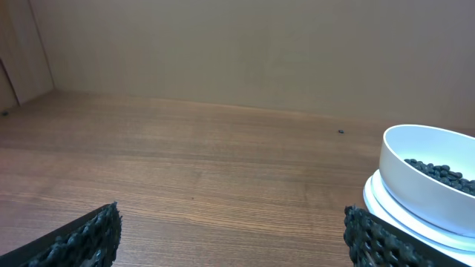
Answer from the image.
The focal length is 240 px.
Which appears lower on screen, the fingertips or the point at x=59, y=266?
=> the point at x=59, y=266
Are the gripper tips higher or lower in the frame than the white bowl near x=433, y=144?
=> lower
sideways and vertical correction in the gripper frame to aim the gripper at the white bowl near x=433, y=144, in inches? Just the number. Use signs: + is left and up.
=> [-11.4, -3.8]
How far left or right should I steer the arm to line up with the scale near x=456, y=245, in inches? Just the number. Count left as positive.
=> -9.3
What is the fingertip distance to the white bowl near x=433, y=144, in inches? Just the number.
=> 15.3
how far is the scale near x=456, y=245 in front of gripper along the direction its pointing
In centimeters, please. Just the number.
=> 10.8
